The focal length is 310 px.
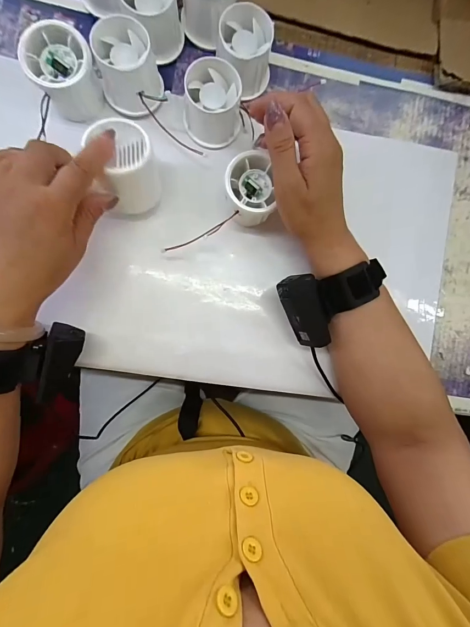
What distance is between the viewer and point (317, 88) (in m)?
0.348

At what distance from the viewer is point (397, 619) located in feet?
0.490

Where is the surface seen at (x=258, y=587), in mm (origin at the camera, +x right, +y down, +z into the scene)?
(13, 150, 163)

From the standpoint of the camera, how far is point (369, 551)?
17.9 cm

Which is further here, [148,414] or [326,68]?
[148,414]

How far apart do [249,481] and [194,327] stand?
0.161 metres

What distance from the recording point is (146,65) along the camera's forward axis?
0.967 ft

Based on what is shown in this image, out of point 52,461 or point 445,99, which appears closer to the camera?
point 445,99

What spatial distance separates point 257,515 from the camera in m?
0.195

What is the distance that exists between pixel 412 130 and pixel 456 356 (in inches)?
10.22

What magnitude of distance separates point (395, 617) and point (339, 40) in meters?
0.499

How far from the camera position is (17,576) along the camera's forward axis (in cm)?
17.3

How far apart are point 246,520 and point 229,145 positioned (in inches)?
13.27

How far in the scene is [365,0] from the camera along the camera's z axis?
37.1 cm

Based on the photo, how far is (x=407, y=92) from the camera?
0.352 meters

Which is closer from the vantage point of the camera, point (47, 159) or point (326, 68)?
point (47, 159)

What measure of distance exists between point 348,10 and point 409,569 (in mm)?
548

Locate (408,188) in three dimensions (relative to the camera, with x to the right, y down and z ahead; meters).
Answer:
(0.195, -0.140, 0.349)

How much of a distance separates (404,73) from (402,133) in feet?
0.223

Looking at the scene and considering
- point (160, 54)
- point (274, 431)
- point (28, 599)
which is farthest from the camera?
point (274, 431)

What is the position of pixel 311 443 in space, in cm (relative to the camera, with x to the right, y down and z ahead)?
(11.3, 19.1, 44.3)

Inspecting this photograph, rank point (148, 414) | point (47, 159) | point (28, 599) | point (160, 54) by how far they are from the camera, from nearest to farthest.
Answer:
point (28, 599) → point (47, 159) → point (160, 54) → point (148, 414)

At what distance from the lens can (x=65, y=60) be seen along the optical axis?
0.291 metres
